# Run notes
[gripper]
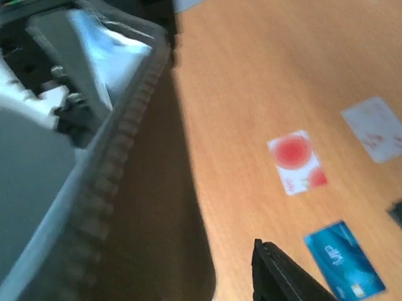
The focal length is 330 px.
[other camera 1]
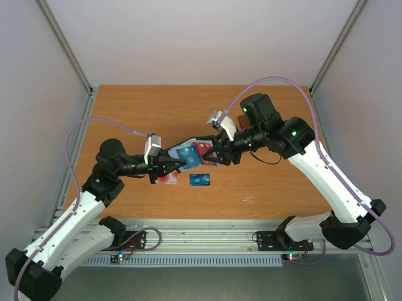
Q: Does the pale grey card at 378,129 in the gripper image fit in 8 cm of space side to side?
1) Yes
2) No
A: 1)
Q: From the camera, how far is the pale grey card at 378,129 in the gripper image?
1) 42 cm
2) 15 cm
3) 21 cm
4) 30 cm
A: 1)
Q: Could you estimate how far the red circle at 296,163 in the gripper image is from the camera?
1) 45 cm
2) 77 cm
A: 1)
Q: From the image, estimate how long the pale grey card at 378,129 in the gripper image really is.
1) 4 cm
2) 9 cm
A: 2)
